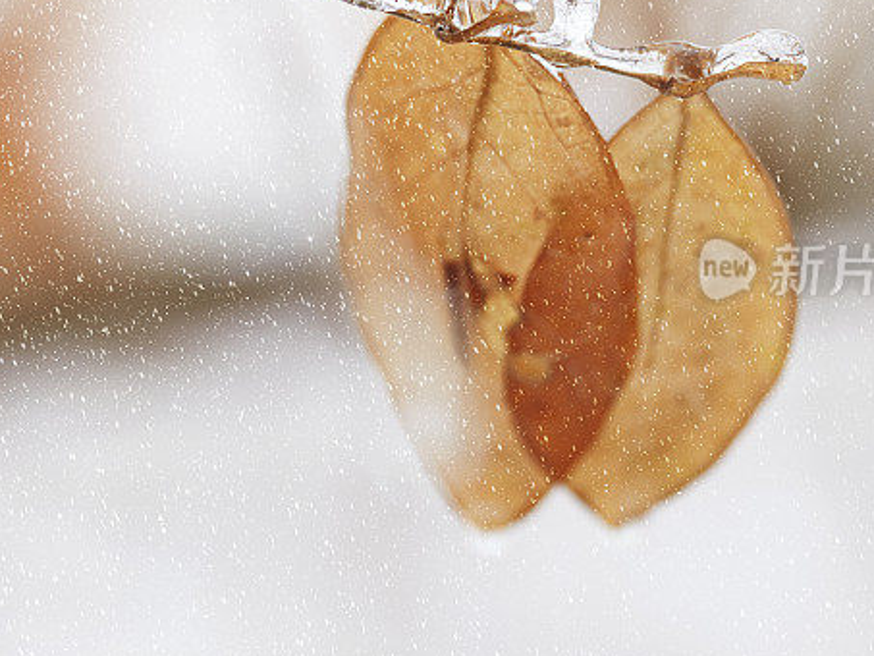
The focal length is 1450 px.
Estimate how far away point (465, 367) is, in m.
0.126
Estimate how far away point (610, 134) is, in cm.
12.9
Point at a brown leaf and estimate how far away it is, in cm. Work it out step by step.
Pixel: (485, 263)
Edge pixels: (427, 31), (531, 506)
Size in the image = sqrt((531 - 427)^2 + (506 - 31)^2) = 486 px
True size ≈ 4.2 cm
Depth = focal length * true size / size in the image = 1450 * 4.2 / 486 = 12.5 cm
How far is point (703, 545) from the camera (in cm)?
13.5
